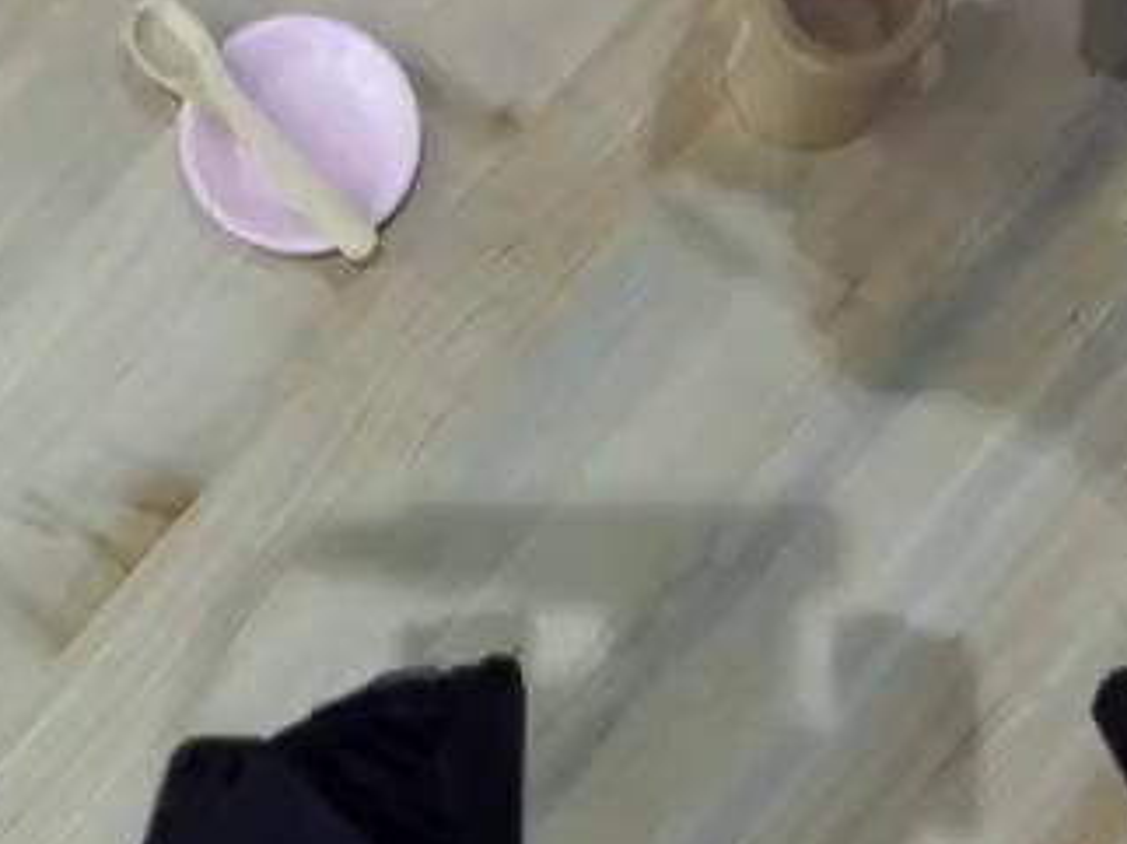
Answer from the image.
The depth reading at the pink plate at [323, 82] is 0.426 m.
